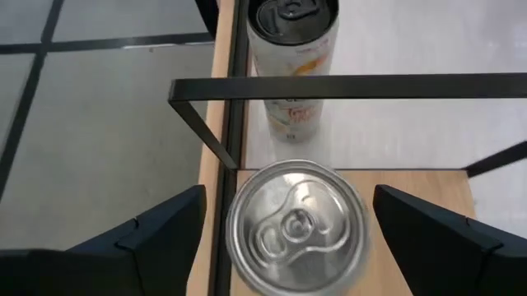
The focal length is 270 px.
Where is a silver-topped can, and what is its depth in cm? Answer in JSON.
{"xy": [297, 238], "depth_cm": 10.4}
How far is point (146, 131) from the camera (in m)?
1.198
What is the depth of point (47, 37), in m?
1.459
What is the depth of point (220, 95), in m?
0.115
